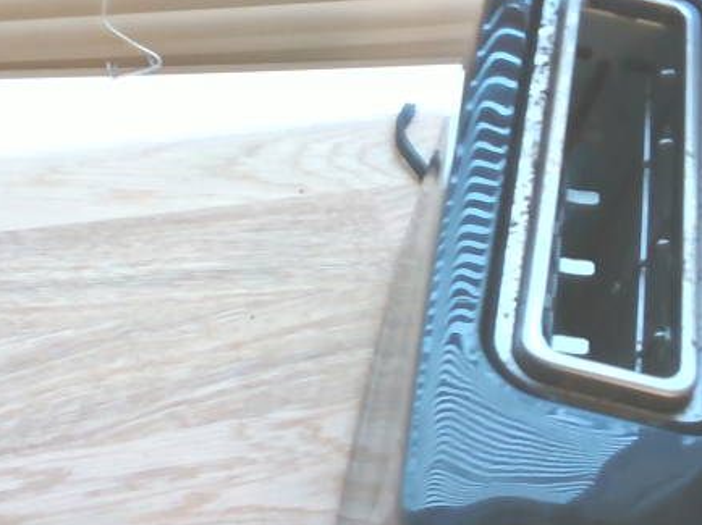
In this image, the depth of the spot at <73, 155> is roughly 43.3 cm.
As far as I can tell, the spot at <282, 328> is 39.8 cm from the camera.
As far as I can tell, the spot at <587, 134> is 33.0 cm from the camera.
